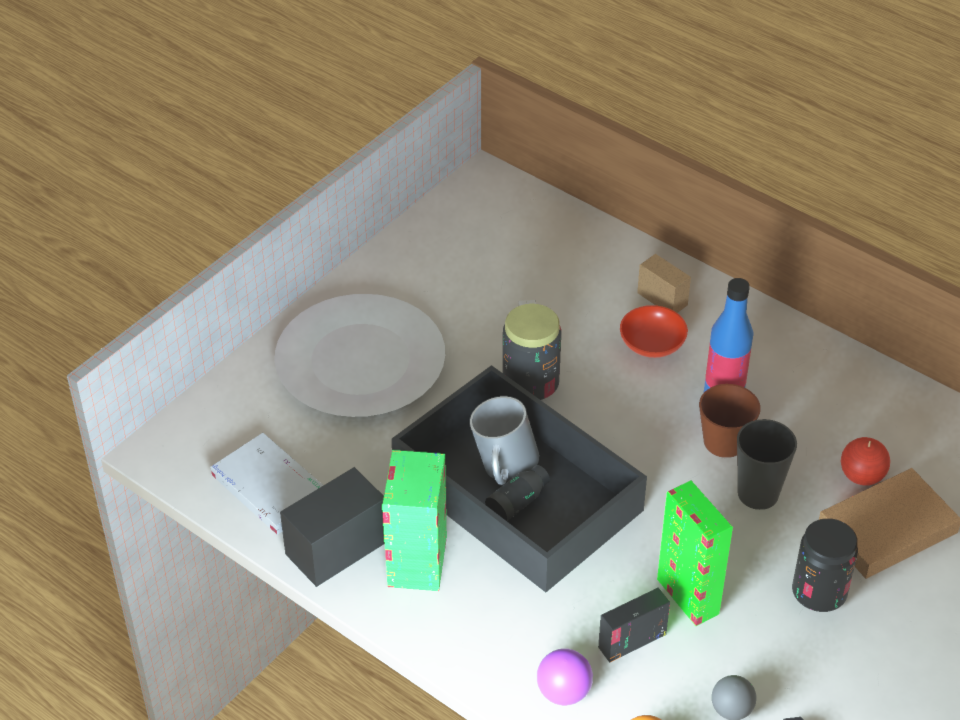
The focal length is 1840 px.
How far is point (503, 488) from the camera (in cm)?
255.9
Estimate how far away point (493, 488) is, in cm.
261.2
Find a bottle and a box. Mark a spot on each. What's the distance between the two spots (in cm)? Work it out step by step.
Bottle: at (731, 339), depth ≈ 261.1 cm
Box: at (633, 624), depth ≈ 237.6 cm
Difference across the image ≈ 40.2 cm
Depth difference = 261.1 - 237.6 = 23.5 cm
Distance = √(difference across the image² + depth difference²) = √(40.2² + 23.5²) = 46.6 cm
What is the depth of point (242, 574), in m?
3.14
